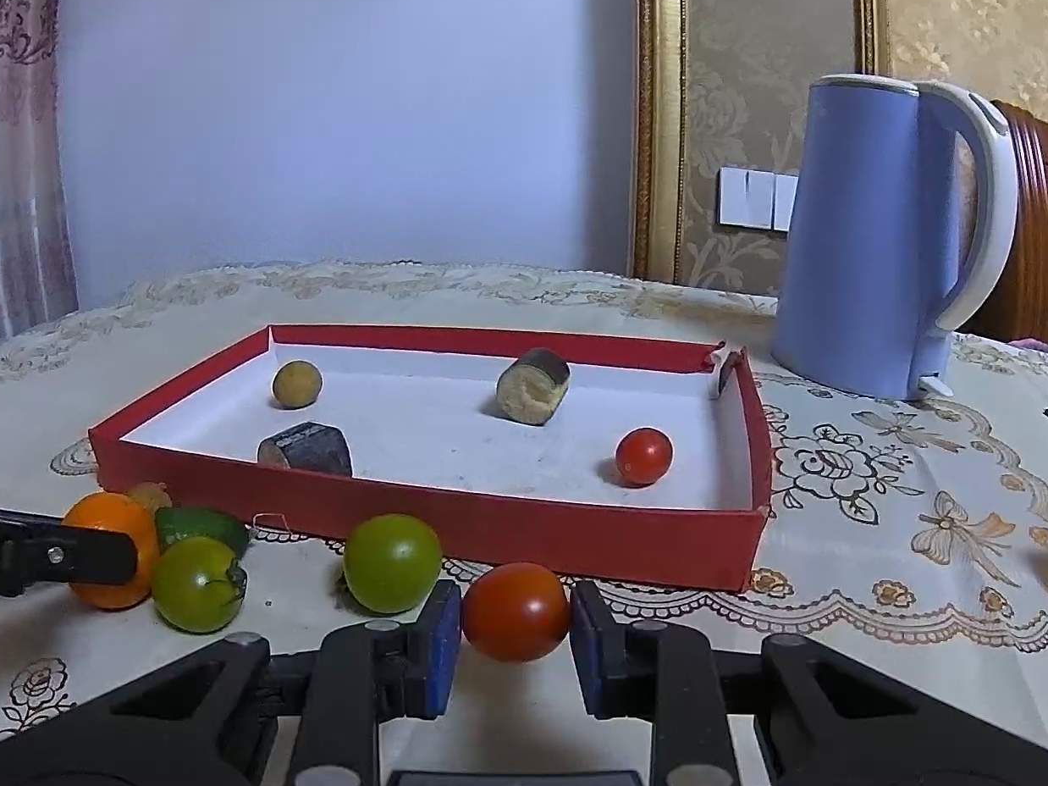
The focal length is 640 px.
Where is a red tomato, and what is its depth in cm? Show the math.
Pixel: (515, 611)
Opposite edges: (516, 562), (516, 664)
Apparent span = 664 − 562 = 102 px
Physical span ≈ 2.3 cm
Distance from the camera = focal length × physical span / apparent span = 640 × 2.3 / 102 = 14.4 cm
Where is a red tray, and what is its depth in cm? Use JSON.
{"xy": [438, 512], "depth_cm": 23.3}
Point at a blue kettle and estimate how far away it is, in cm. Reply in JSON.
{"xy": [886, 236], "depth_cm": 36.8}
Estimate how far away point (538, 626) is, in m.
0.133
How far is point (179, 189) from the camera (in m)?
1.078
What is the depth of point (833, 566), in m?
0.237
